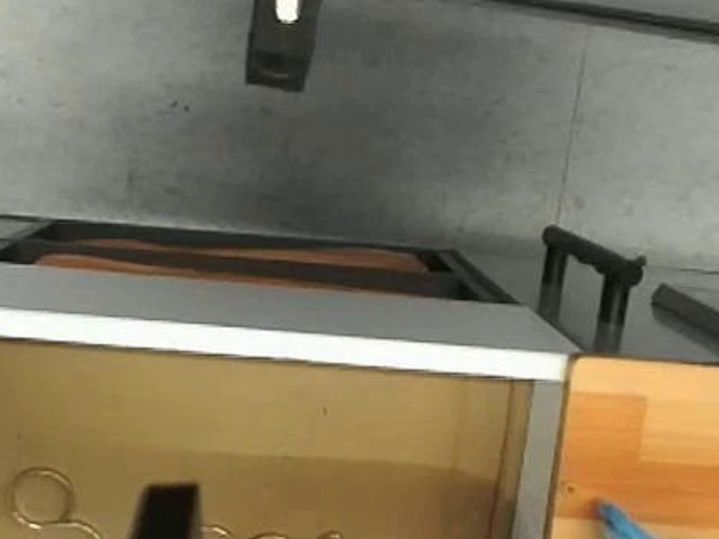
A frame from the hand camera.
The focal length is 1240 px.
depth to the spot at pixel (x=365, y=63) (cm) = 113.6
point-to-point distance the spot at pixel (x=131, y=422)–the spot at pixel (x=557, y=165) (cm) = 60.7
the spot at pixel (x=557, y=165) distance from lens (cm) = 116.0
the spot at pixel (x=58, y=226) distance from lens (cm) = 107.3
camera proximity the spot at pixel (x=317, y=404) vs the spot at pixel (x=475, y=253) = spot at pixel (x=317, y=404)
